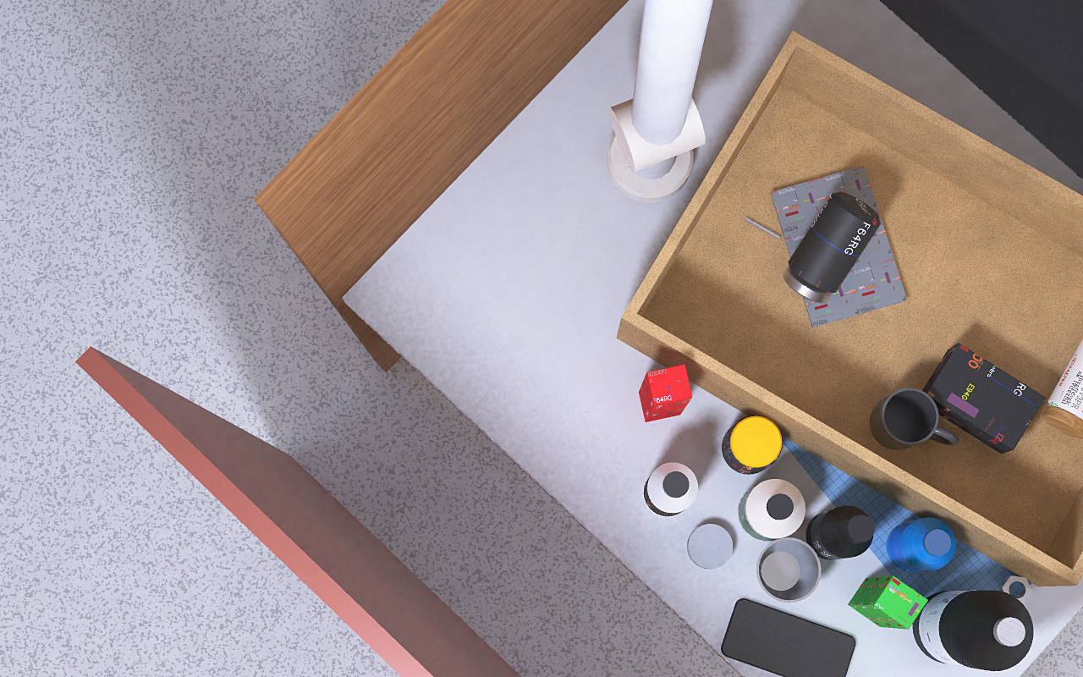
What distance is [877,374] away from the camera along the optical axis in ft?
7.519

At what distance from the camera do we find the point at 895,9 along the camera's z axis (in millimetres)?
2501

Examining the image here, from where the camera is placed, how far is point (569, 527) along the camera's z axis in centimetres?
297.5

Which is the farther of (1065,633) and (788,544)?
(1065,633)

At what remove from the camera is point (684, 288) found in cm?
230.9

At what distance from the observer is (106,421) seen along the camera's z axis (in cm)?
300.4

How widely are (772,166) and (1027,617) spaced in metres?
0.656

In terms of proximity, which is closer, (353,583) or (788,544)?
(353,583)

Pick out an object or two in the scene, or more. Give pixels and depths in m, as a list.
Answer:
- mug (908, 421): 2.279 m
- bottle (840, 533): 2.087 m

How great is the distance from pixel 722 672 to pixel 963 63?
1.053m

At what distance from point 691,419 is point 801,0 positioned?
1.833 ft

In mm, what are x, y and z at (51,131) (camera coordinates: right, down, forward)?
(-818, -345, 3073)

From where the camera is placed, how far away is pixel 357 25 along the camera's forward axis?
309.5cm

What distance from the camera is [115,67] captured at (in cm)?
308.7

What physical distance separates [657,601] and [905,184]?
0.923 metres

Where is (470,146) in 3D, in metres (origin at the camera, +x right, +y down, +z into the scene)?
(-0.088, -0.235, 2.257)

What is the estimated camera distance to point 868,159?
2.330 m

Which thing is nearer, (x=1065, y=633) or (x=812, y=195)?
(x=812, y=195)
